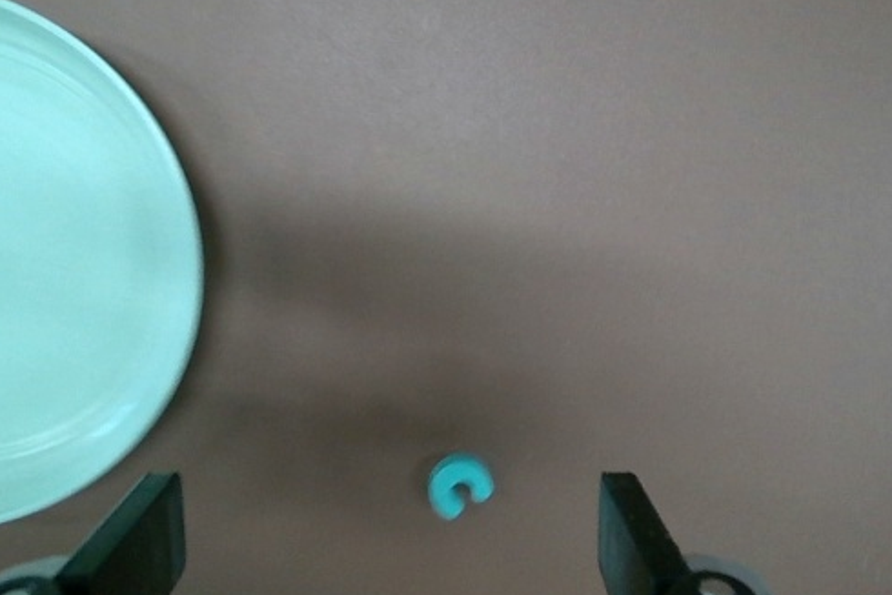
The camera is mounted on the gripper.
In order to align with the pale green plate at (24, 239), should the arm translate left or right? left
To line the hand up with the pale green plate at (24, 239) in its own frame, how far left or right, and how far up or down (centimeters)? left: 14.8 and up: 4.6
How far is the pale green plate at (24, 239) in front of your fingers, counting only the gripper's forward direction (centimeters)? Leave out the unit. 10.8
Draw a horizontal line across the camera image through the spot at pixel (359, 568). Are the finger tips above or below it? above
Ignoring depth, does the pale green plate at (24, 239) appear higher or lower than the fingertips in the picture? higher
